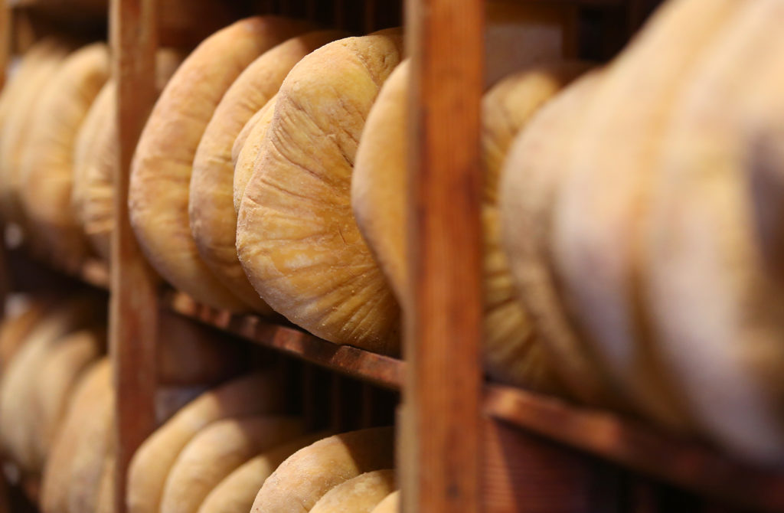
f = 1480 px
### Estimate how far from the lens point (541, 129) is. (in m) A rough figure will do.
1.32 m

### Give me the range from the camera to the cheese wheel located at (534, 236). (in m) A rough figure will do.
1.29 m

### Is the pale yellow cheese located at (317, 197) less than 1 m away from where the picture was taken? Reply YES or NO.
NO

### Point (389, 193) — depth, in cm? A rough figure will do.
147 cm

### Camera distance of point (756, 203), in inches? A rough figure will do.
44 in

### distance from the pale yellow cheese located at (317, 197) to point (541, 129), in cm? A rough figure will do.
47 cm

